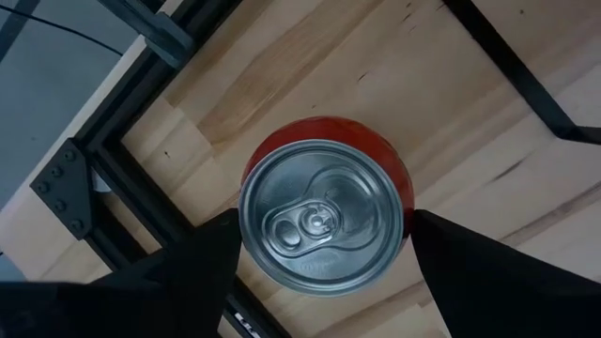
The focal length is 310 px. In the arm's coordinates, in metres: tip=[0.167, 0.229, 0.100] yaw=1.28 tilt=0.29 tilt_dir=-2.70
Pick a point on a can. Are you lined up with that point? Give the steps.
Can: pixel (326, 193)
Going straight down, the gripper lands at: (330, 224)
Error right in the picture ~ 0.001 m
Error up in the picture ~ 0.015 m
Picture right, in the arm's axes = (cos(yaw), sin(yaw)) = (cos(1.28), sin(1.28)) = (0.287, 0.958)
Picture up, in the arm's axes = (-sin(yaw), cos(yaw)) = (-0.958, 0.287)
Move = error right * picture right + error up * picture up = 0.001 * (0.287, 0.958) + 0.015 * (-0.958, 0.287) = (-0.014, 0.005) m
Goal = tip + move = (0.167, 0.229) + (-0.014, 0.005) = (0.153, 0.234) m
Length of the move = sqrt((-0.014)**2 + 0.005**2) = 0.015 m
Lined up (within 0.02 m)? 0.015 < 0.02, so yes
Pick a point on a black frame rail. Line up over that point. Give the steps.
Black frame rail: pixel (95, 151)
Going straight down, the gripper lands at: (330, 224)
Error right in the picture ~ -0.189 m
Error up in the picture ~ 0.019 m
Picture right, in the arm's axes = (cos(yaw), sin(yaw)) = (cos(1.28), sin(1.28)) = (0.287, 0.958)
Picture up, in the arm's axes = (-sin(yaw), cos(yaw)) = (-0.958, 0.287)
Move = error right * picture right + error up * picture up = -0.189 * (0.287, 0.958) + 0.019 * (-0.958, 0.287) = (-0.072, -0.176) m
Goal = tip + move = (0.167, 0.229) + (-0.072, -0.176) = (0.095, 0.053) m
Length of the move = sqrt((-0.072)**2 + (-0.176)**2) = 0.190 m
Already lined up (within 0.02 m)? 0.190 >= 0.02, so no
